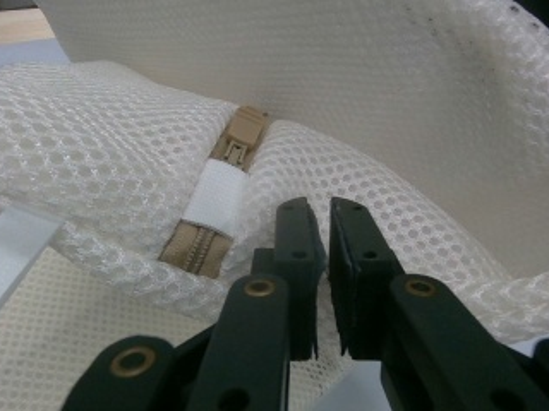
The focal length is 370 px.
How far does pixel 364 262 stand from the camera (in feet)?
0.254

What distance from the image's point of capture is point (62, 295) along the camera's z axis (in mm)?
200

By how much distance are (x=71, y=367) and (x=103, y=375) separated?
16.0cm

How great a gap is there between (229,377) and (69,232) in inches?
2.89

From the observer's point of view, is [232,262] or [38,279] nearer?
[232,262]

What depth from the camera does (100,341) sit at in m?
0.193

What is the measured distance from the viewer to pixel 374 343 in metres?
0.081

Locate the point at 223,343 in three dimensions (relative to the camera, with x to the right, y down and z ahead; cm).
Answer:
(-0.8, 2.2, 5.8)

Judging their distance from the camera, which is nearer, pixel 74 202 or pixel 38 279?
pixel 74 202

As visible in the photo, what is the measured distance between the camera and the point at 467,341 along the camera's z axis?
5.6 cm

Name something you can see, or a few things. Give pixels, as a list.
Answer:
- tan zipper [196, 249]

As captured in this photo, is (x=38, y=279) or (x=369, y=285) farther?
(x=38, y=279)

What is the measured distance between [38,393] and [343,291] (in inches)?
6.70

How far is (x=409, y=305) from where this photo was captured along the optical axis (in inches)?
2.57

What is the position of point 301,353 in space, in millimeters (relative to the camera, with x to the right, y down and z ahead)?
(6, 33, 82)

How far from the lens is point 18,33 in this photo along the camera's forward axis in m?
0.417

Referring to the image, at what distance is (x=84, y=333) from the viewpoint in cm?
19.3
